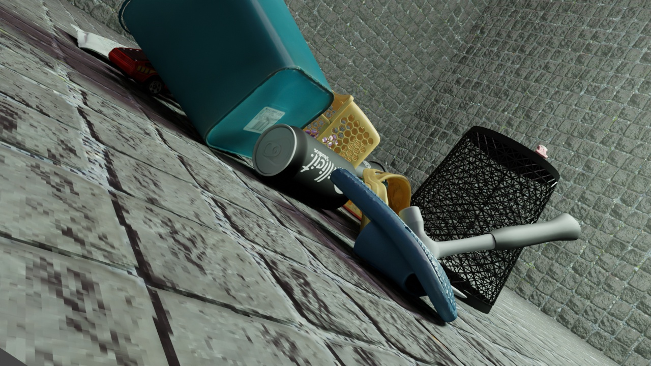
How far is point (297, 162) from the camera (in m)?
0.592
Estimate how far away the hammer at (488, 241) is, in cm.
64.9
